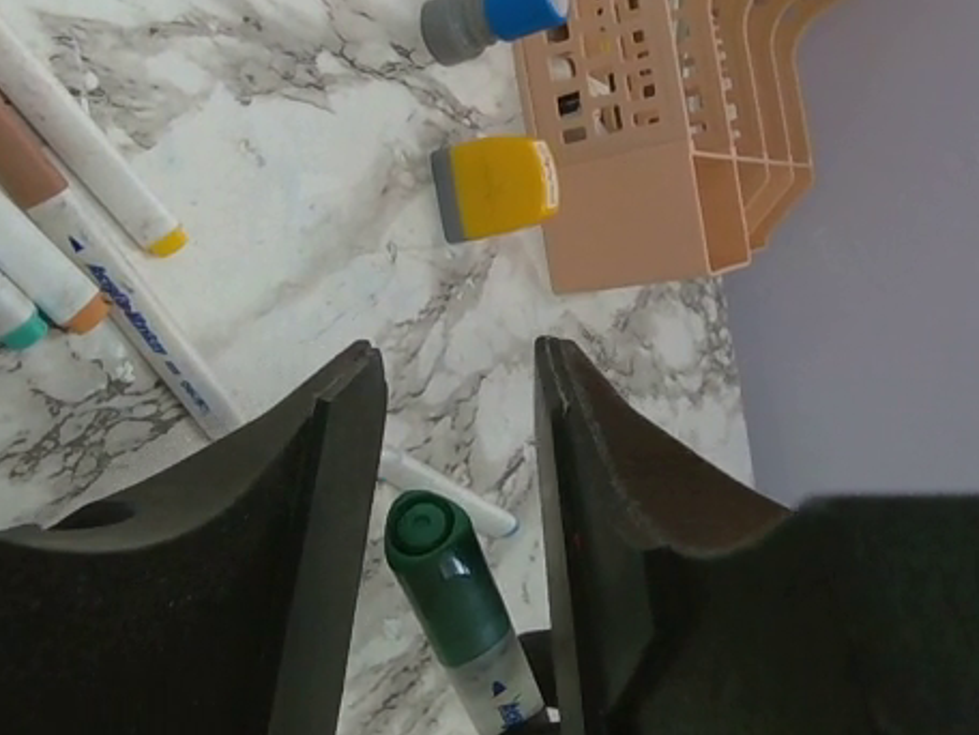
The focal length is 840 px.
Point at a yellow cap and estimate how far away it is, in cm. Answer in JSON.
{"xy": [177, 239], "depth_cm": 24.5}
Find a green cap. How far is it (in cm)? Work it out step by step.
Pixel: (434, 557)
Opposite edges: (407, 592), (482, 554)
Size in pixels = √((482 − 407)² + (592 − 554)²) = 84 px
Real size ≈ 1.2 cm
Depth = focal length × real size / size in pixels = 840 × 1.2 / 84 = 12.0 cm
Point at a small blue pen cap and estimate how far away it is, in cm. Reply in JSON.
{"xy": [529, 3], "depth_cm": 36.5}
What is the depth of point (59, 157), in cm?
22.7
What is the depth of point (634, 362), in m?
0.55
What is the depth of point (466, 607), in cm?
11.9
